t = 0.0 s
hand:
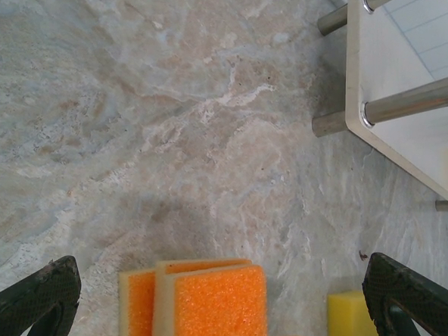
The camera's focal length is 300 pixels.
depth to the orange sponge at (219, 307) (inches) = 6.9
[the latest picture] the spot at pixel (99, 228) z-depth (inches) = 7.7
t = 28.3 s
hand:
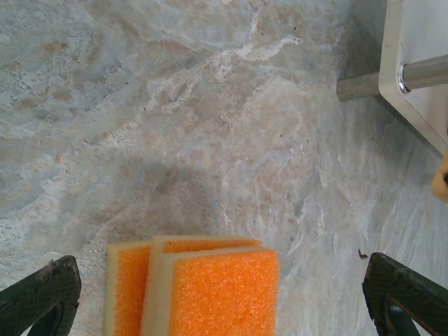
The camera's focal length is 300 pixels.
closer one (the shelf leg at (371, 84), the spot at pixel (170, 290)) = spot at pixel (170, 290)
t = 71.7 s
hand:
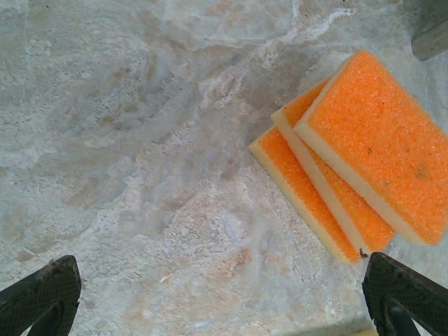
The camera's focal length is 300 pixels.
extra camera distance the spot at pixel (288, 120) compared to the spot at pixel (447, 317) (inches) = 5.1
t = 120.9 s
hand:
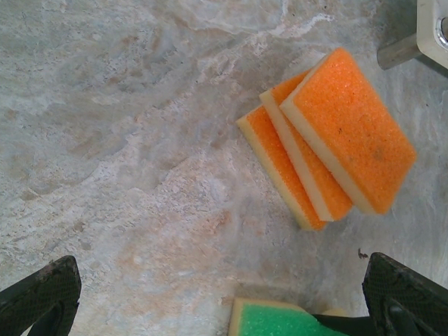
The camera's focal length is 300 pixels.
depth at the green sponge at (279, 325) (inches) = 8.9
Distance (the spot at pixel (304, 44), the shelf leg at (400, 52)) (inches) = 4.6
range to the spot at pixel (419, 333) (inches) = 3.2
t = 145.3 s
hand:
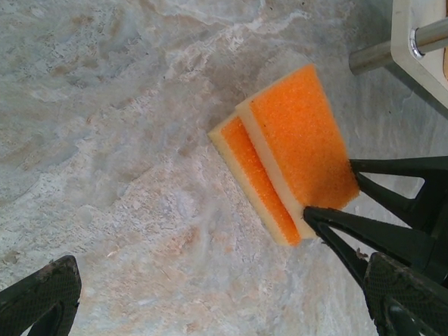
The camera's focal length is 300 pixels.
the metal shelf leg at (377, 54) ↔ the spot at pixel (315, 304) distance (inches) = 10.3
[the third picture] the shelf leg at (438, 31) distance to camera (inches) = 10.8
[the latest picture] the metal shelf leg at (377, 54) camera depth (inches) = 12.3
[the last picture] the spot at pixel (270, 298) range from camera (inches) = 9.8
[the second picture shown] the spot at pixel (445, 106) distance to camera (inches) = 14.9
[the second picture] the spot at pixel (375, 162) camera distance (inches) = 15.7
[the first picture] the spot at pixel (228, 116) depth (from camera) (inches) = 11.2
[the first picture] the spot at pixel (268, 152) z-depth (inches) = 12.4
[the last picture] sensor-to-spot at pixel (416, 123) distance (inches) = 17.2
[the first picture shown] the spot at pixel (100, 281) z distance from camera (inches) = 7.6
